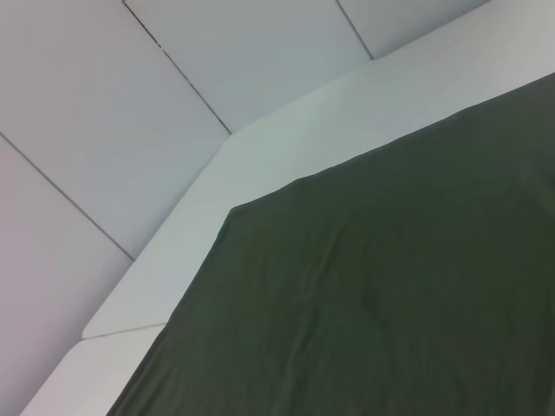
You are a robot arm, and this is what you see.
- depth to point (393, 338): 40.3 centimeters
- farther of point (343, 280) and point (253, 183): point (253, 183)
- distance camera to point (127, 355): 68.5 centimeters
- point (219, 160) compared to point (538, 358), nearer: point (538, 358)
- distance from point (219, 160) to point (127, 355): 51.2 centimeters
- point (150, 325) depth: 71.0 centimeters
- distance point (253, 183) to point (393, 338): 51.1 centimeters
